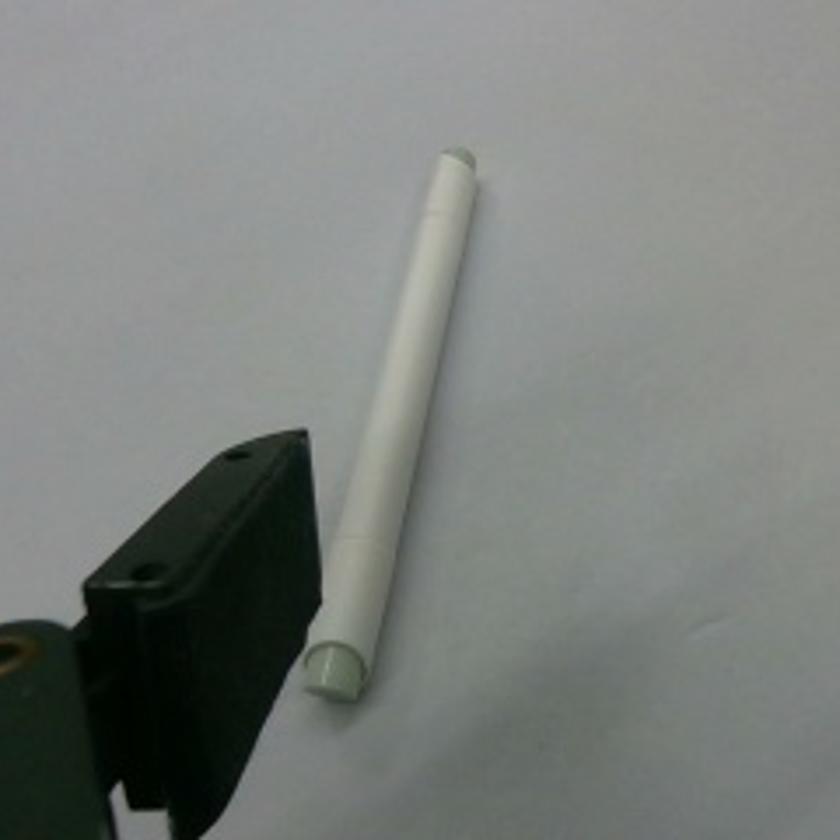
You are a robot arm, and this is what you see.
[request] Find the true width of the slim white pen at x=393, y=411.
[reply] approximately 1.3 centimeters
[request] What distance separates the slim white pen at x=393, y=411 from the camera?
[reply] approximately 17.0 centimeters
